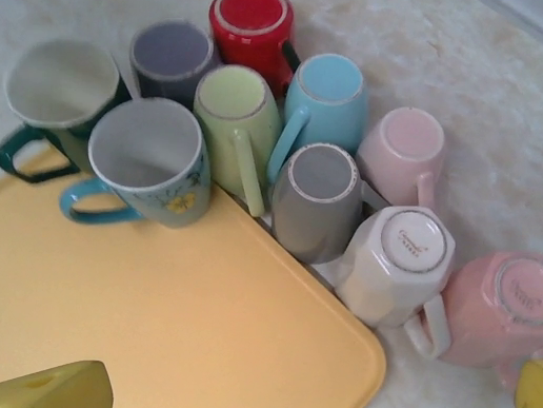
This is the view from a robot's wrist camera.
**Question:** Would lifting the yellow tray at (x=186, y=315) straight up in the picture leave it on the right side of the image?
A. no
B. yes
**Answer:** A

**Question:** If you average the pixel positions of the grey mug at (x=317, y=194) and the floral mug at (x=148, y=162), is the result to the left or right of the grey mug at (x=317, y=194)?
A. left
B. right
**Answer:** A

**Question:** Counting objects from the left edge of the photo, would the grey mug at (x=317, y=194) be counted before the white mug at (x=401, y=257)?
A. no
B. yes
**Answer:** B

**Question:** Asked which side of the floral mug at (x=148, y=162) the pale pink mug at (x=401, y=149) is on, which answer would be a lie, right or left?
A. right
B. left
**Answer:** B

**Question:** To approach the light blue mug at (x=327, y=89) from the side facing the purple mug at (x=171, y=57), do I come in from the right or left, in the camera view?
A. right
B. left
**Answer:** B

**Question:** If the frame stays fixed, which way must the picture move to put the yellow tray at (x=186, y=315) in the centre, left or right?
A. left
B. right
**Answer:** B

